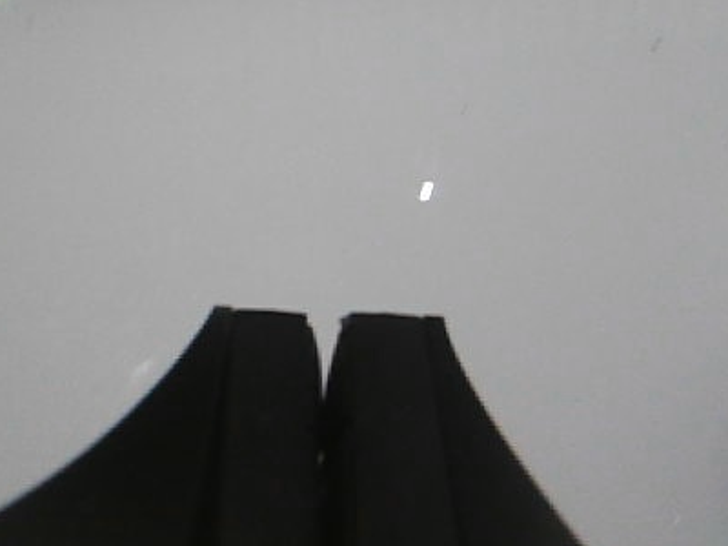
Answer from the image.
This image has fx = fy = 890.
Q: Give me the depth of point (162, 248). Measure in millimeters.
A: Estimated at 504 mm.
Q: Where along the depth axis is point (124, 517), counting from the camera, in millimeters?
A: Close to 76 mm.
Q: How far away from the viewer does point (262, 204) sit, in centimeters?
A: I'd estimate 53.2 cm.
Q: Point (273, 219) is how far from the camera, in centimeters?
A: Somewhere near 52.1 cm.
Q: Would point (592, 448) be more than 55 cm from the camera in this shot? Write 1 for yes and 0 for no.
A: 0
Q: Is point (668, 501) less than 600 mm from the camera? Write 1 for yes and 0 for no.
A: 1
